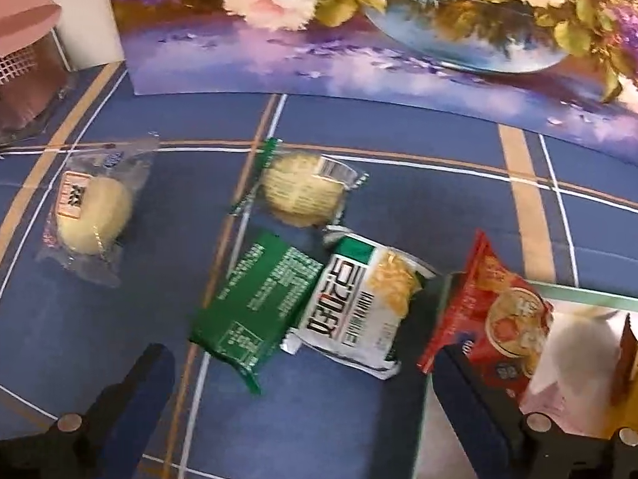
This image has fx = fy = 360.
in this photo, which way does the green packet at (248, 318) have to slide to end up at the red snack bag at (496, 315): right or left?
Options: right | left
right
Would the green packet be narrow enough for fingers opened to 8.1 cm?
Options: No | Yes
Yes
